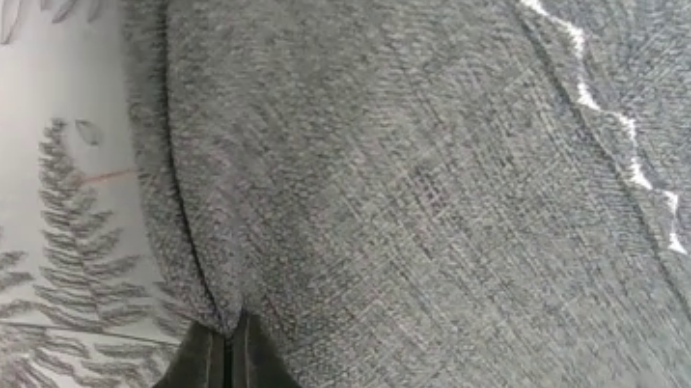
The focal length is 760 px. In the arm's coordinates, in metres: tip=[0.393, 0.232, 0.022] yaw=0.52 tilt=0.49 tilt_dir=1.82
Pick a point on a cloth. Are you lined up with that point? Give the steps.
Cloth: at (493, 82)
Where the gripper would land: (226, 314)
Error right in the image ≈ 0.051 m
Error up in the image ≈ 0.046 m
Image right, in the arm's axes = (cos(yaw), sin(yaw)) = (cos(0.52), sin(0.52)) = (0.868, 0.497)
Image up, in the arm's axes = (-sin(yaw), cos(yaw)) = (-0.497, 0.868)
Move = error right × image right + error up × image up = 0.051 × (0.868, 0.497) + 0.046 × (-0.497, 0.868) = (0.021, 0.065) m
New position = tip + move = (0.393, 0.232) + (0.021, 0.065) = (0.414, 0.297) m
Distance to move = √(0.021² + 0.065²) = 0.068 m
Lined up (within 0.02 m)? 0.068 ≥ 0.02, so no
